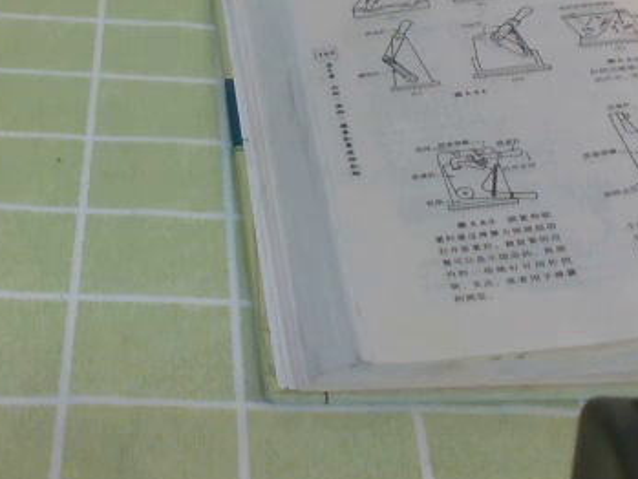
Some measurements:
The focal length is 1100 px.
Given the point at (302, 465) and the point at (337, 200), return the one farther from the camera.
the point at (337, 200)
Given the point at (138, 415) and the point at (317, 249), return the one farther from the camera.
the point at (317, 249)
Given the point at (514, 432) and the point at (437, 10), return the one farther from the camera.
the point at (437, 10)
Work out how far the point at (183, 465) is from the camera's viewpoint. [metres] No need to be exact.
approx. 0.29 m
